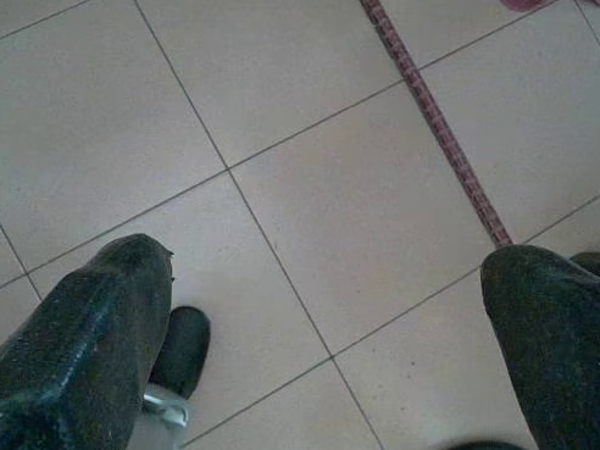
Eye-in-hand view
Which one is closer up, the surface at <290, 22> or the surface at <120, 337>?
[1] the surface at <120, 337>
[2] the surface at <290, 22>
[1]
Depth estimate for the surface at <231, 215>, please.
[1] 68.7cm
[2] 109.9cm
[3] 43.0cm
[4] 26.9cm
[1]
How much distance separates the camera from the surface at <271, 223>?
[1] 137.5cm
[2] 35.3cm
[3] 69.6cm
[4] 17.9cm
[3]
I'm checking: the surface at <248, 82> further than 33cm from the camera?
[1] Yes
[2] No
[1]
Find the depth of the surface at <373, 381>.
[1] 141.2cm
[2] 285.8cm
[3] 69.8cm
[3]
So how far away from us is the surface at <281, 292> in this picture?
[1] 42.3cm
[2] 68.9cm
[2]
